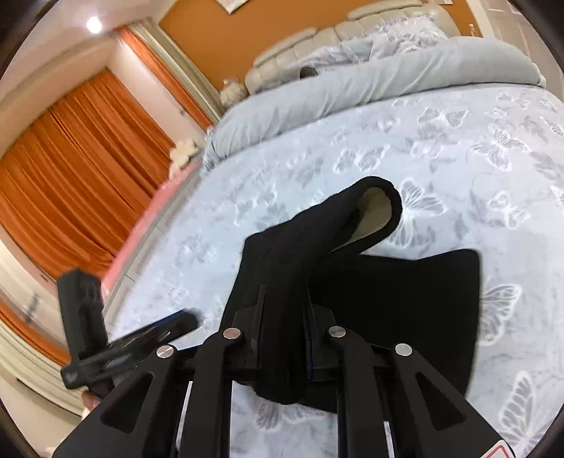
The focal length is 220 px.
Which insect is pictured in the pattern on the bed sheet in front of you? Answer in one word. Butterfly
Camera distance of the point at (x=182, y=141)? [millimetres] Approximately 2114 millimeters.
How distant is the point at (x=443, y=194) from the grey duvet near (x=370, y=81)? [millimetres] Roughly 586 millimeters in a straight line.
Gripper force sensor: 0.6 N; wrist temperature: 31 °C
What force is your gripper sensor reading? Your gripper force sensor reads 0.6 N.
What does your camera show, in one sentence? Your black gripper is at a rumpled black garment lying on a bed with pale bedding in a room with orange curtains.
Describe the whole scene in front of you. You are in a bedroom, looking across a bed with a pale patterned sheet and a rolled-up blanket near the padded headboard. A black garment lies partly bunched up on the bed, close to your black gripper. Orange curtains hang on the left, and there is an orange wall behind the bed.
